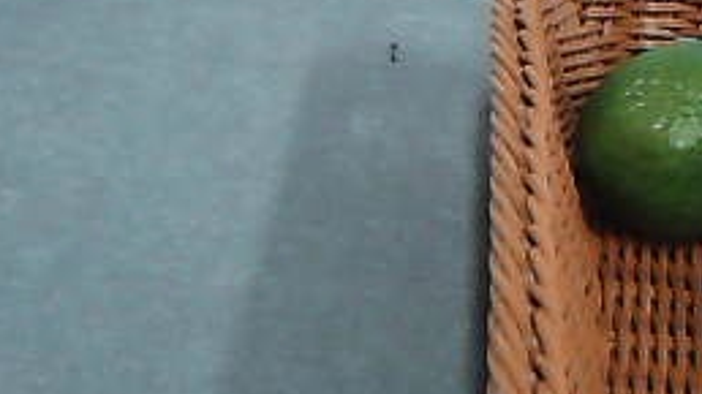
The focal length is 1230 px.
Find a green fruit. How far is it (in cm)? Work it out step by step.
Pixel: (697, 129)
Endpoints: (696, 42), (696, 237)
Apparent size = 237 - 42 = 195 px
True size: about 5.6 cm
Depth = focal length * true size / apparent size = 1230 * 5.6 / 195 = 35.3 cm
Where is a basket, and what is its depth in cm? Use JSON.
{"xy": [632, 346], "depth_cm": 32.5}
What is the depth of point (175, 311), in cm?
32.6
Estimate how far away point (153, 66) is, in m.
0.434
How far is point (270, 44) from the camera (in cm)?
46.4
